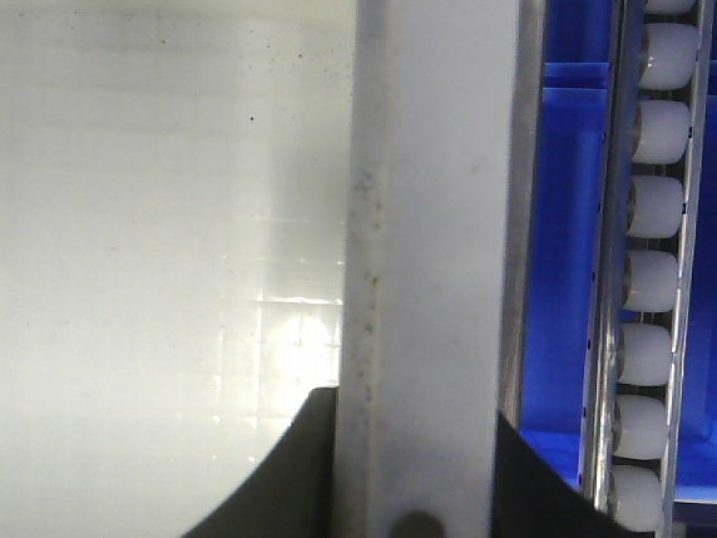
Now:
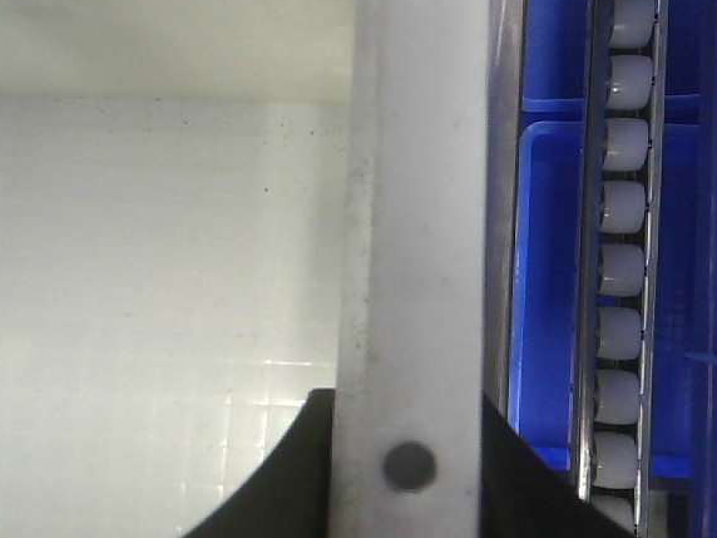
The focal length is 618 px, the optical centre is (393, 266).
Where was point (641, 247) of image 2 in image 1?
[674, 255]
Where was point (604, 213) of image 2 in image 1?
[633, 215]
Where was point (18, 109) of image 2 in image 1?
out of view
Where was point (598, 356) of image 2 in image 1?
[620, 382]
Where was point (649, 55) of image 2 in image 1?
[693, 24]
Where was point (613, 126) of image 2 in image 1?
[647, 109]
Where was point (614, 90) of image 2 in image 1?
[649, 66]
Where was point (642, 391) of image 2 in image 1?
[669, 422]
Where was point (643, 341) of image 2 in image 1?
[673, 365]
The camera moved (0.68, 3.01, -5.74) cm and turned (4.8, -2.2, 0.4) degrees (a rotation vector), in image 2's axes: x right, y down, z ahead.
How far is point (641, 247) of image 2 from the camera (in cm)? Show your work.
Same point in image 1: (674, 255)
Lens distortion: small
With the camera's turn undone = (674, 255) rotated by (-4.8, 2.2, -0.4) degrees = (704, 305)
Parallax in x = 704 - 641 = 63 px
Pixels from centre = 704 - 393 = 311 px
Depth = (focal length × move right - pixels from centre × move ahead) / parallax = (618 × 0.68 - 311 × (-5.74)) / 63 = (420.24 - (-1785.14)) / 63 = 2205.38 / 63 = 35.0 cm
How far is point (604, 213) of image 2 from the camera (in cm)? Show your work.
Same point in image 1: (633, 215)
Lens distortion: small
With the camera's turn undone = (633, 215) rotated by (-4.8, 2.2, -0.4) degrees = (660, 265)
Parallax in x = 660 - 604 = 56 px
Pixels from centre = 660 - 393 = 267 px
Depth = (focal length × move right - pixels from centre × move ahead) / parallax = (618 × 0.68 - 267 × (-5.74)) / 56 = (420.24 - (-1532.58)) / 56 = 1952.82 / 56 = 34.9 cm
